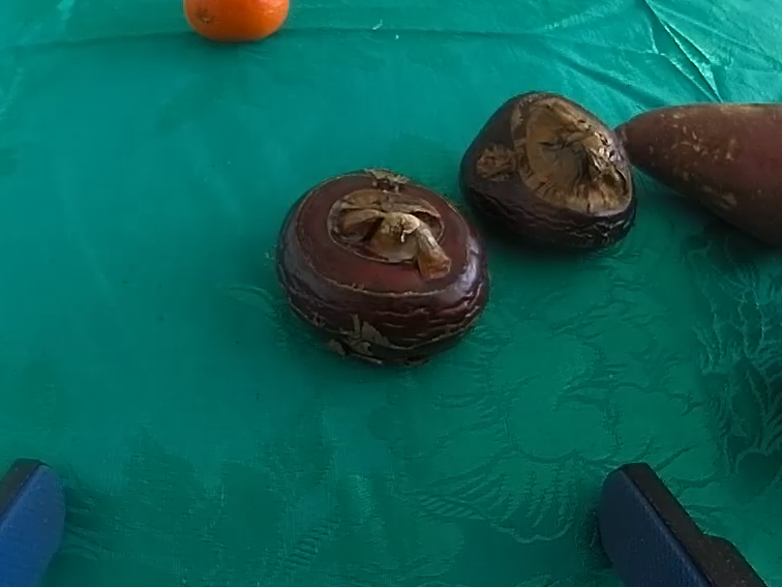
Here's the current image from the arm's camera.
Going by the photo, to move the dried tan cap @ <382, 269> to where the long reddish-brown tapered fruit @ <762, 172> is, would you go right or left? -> right
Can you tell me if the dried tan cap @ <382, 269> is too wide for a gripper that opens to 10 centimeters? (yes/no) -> No.
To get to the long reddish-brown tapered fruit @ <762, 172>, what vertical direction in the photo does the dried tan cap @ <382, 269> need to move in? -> up
